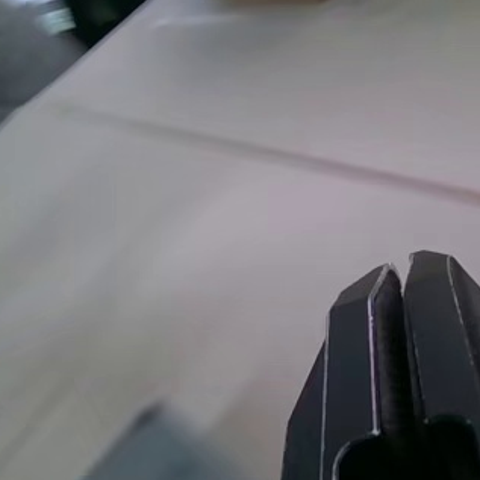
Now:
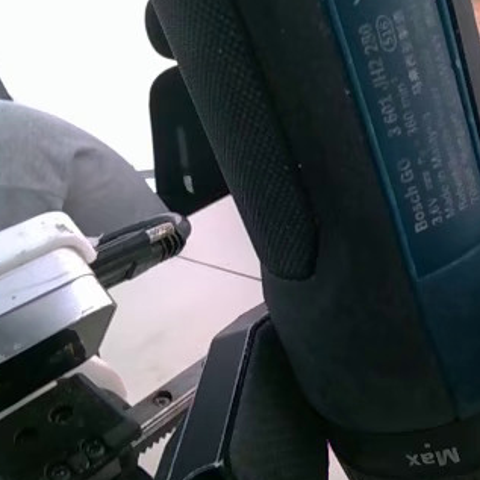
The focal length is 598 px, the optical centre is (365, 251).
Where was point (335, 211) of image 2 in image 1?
moved
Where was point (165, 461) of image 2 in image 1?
on the gripper
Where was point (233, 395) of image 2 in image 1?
on the gripper
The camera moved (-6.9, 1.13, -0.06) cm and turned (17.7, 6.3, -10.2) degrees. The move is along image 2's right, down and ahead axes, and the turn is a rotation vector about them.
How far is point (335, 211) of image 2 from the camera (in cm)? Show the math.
Match in image 1: it moved, so can't triangulate
Depth ~ 6.3 cm
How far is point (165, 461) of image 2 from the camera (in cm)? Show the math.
Match in image 1: it moves with the camera, so can't triangulate
Depth ~ 6.6 cm
